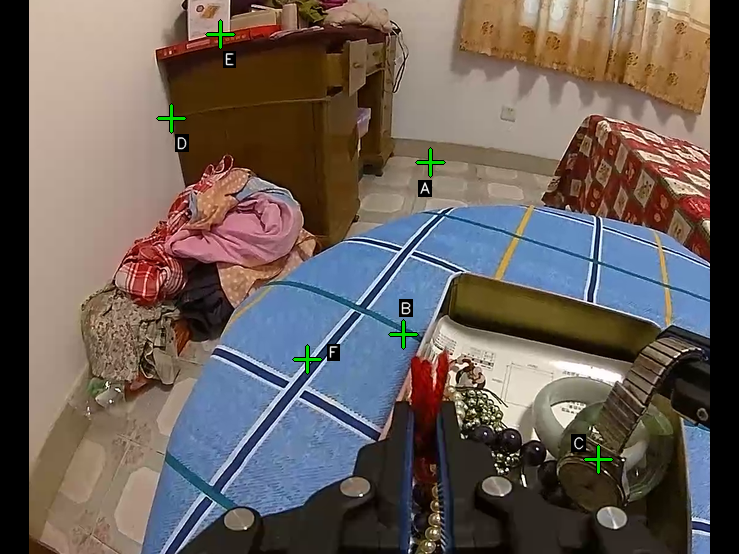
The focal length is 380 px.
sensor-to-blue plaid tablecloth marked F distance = 221 millimeters
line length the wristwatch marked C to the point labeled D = 1379 millimeters
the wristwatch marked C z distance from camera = 105 millimeters
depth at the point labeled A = 2114 millimeters
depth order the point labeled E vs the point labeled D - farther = The point labeled D
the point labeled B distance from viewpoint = 238 millimeters
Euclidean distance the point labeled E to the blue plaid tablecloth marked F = 1083 millimeters
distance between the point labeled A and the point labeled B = 2032 millimeters
